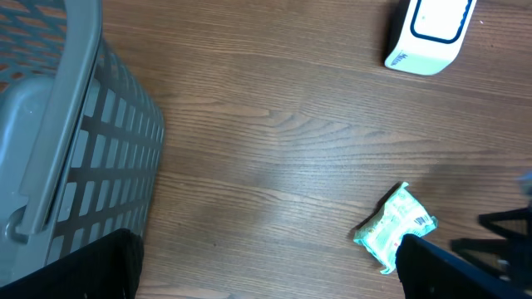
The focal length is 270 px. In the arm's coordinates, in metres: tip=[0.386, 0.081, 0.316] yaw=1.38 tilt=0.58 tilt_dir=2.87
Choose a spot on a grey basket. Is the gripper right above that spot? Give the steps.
Grey basket: at (98, 167)
Where the gripper would land: (256, 197)
Error right in the picture ≈ -0.125 m
Error up in the picture ≈ 0.033 m
Picture right, in the arm's axes = (cos(yaw), sin(yaw)) = (cos(1.38), sin(1.38)) = (0.190, 0.982)
Picture up, in the arm's axes = (-sin(yaw), cos(yaw)) = (-0.982, 0.190)
Move = error right × picture right + error up × picture up = -0.125 × (0.190, 0.982) + 0.033 × (-0.982, 0.190) = (-0.056, -0.116) m
Goal = tip + move = (0.386, 0.081) + (-0.056, -0.116) = (0.330, -0.035) m
Distance to move = √((-0.056)² + (-0.116)²) = 0.129 m
Lined up (within 0.02 m)? 0.129 ≥ 0.02, so no
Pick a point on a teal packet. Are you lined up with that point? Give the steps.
Teal packet: at (401, 218)
Where the gripper would land: (256, 197)
Error right in the picture ≈ 0.214 m
Error up in the picture ≈ -0.029 m
Picture right, in the arm's axes = (cos(yaw), sin(yaw)) = (cos(1.38), sin(1.38)) = (0.190, 0.982)
Picture up, in the arm's axes = (-sin(yaw), cos(yaw)) = (-0.982, 0.190)
Move = error right × picture right + error up × picture up = 0.214 × (0.190, 0.982) + (-0.029) × (-0.982, 0.190) = (0.069, 0.205) m
Goal = tip + move = (0.386, 0.081) + (0.069, 0.205) = (0.455, 0.286) m
Distance to move = √(0.069² + 0.205²) = 0.216 m
Lined up (within 0.02 m)? 0.216 ≥ 0.02, so no
